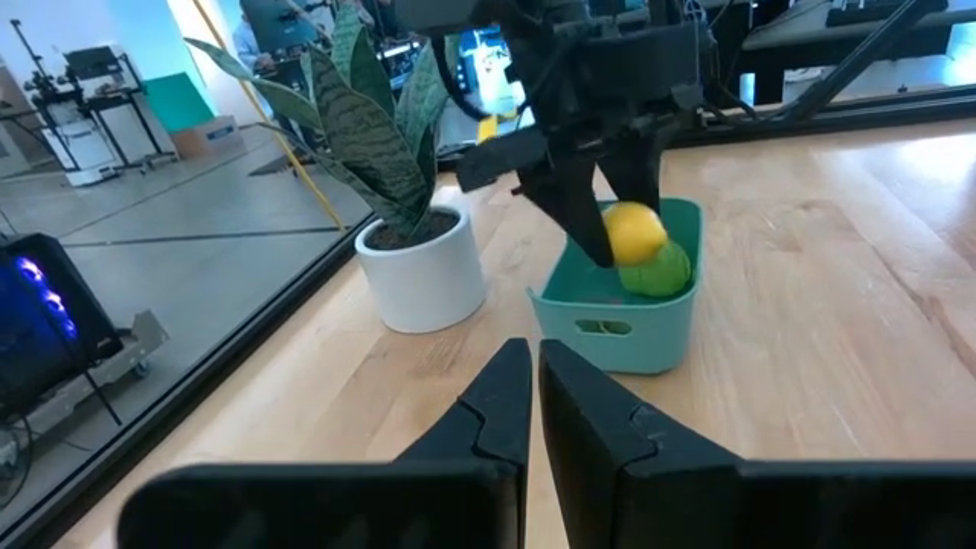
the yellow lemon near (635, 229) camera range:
31.1 cm
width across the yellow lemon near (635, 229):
3.4 cm
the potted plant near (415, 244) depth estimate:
39.2 cm
